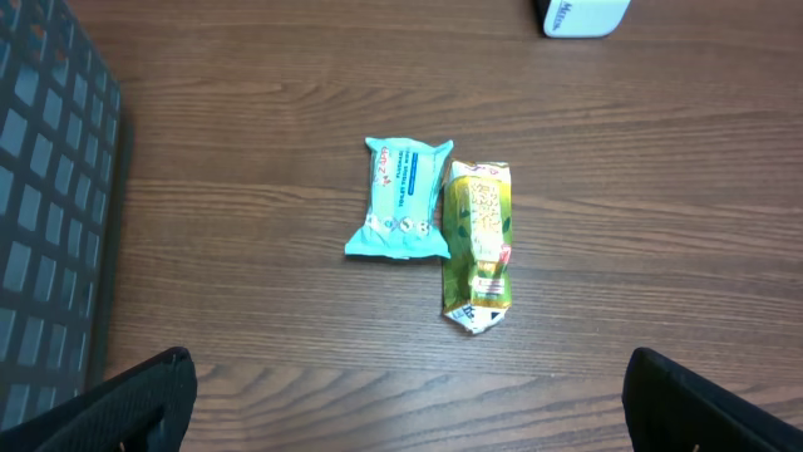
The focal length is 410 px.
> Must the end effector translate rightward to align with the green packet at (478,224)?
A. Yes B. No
A. Yes
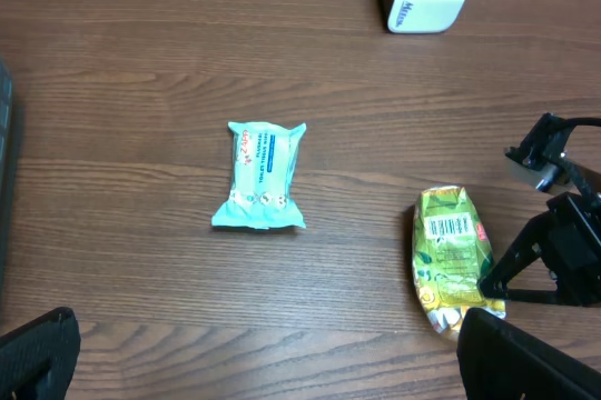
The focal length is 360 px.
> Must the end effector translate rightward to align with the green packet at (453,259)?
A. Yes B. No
A. Yes
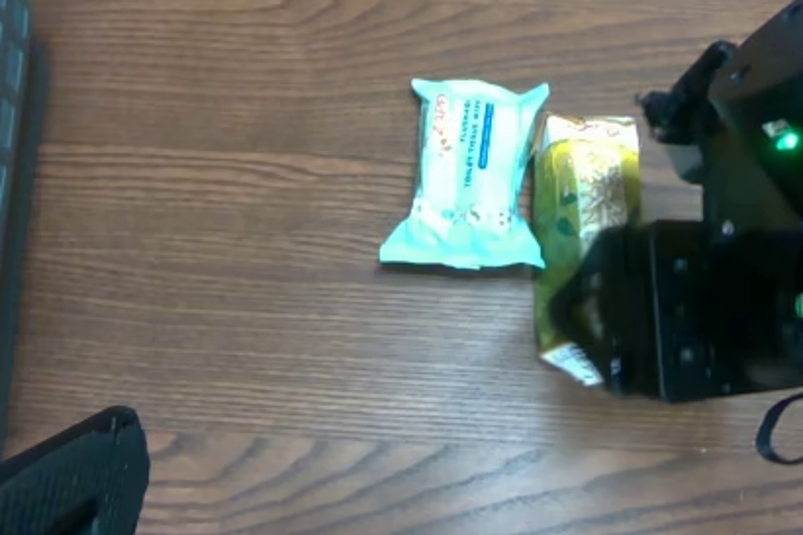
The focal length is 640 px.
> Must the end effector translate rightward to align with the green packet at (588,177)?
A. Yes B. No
A. Yes
